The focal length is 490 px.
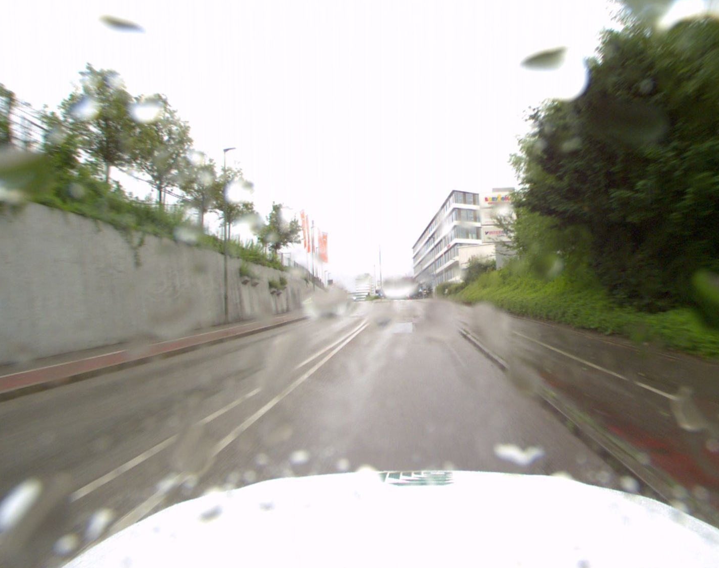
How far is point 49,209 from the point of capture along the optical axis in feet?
44.0

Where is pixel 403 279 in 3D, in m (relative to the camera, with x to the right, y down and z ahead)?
(5.94, -0.56, 63.86)

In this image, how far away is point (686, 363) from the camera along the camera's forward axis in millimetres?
6967

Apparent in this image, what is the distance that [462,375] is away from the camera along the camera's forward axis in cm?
845

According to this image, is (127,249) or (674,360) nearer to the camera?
(674,360)

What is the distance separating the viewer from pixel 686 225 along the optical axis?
28.9 ft

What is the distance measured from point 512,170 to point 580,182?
6403 millimetres

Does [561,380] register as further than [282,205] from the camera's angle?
No

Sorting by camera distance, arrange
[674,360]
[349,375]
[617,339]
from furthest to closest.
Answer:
[617,339], [349,375], [674,360]

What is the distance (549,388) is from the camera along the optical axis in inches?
245

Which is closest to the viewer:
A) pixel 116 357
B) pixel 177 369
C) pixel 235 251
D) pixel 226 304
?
pixel 177 369

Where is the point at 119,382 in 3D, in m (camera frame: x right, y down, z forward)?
(-4.57, 1.88, 9.99)

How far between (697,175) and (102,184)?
17501 millimetres

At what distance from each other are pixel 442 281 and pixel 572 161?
154ft

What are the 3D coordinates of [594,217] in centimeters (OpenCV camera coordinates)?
(518, -144, 1037)

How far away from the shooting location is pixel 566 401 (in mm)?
5588

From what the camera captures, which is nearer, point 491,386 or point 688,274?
point 491,386

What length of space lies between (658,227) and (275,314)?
25.5 metres

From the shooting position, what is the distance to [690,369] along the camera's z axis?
259 inches

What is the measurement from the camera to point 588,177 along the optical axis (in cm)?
1121

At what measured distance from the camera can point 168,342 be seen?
17.2 metres

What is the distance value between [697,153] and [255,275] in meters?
23.7

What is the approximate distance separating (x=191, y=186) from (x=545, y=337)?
1812cm
